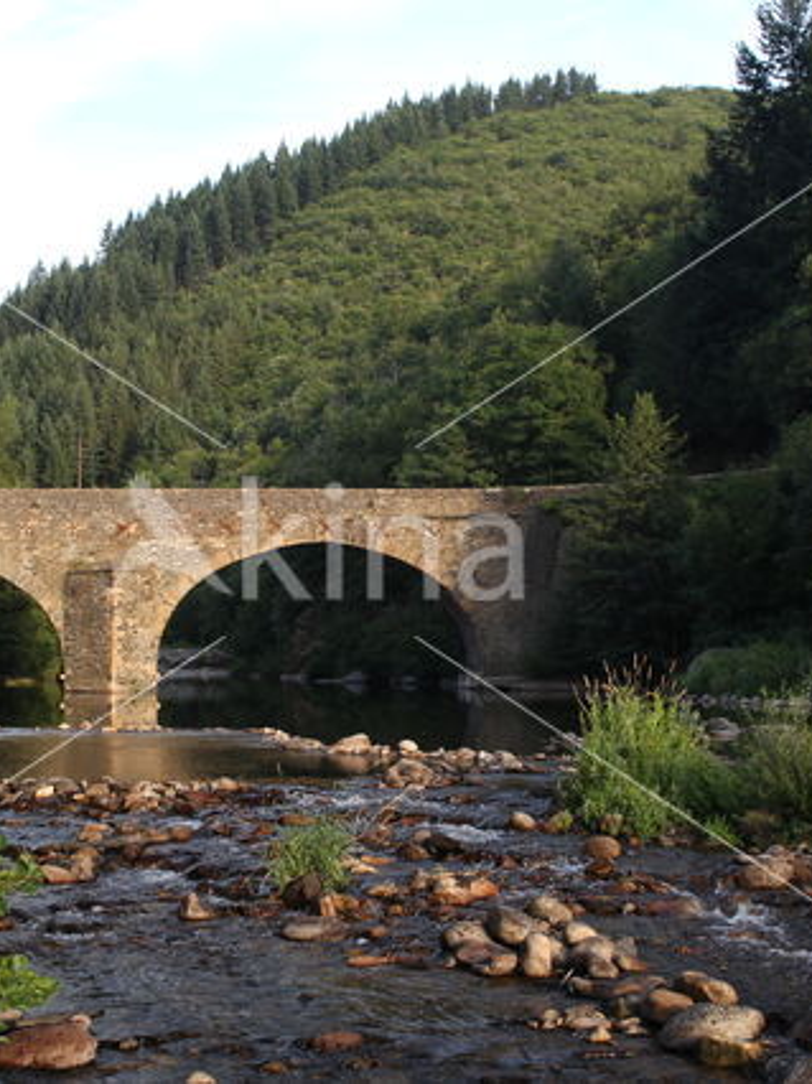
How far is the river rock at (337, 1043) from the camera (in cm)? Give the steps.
Edges: (308, 1044), (365, 1039)
Real span ≈ 22.9 cm
Apparent span = sqrt((365 - 308)^2 + (1044 - 1039)^2) = 57 px
Focal length ≈ 1310 px
Distance from the camera = focal length * real span / apparent span = 1310 * 22.9 / 57 = 526.3 cm
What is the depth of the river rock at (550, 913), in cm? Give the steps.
Edges: (528, 900), (573, 921)
Real span ≈ 25.9 cm
Apparent span = sqrt((573 - 528)^2 + (921 - 900)^2) = 50 px
Distance from the camera = focal length * real span / apparent span = 1310 * 25.9 / 50 = 678.6 cm
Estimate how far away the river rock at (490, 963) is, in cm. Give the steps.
Edges: (455, 961), (518, 961)
Real span ≈ 30.1 cm
Apparent span = 518 - 455 = 63 px
Distance from the camera = focal length * real span / apparent span = 1310 * 30.1 / 63 = 625.9 cm
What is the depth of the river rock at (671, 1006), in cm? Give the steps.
Edges: (645, 1015), (684, 994)
Real span ≈ 18.6 cm
Apparent span = sqrt((684 - 645)^2 + (1015 - 994)^2) = 44 px
Distance from the camera = focal length * real span / apparent span = 1310 * 18.6 / 44 = 553.8 cm
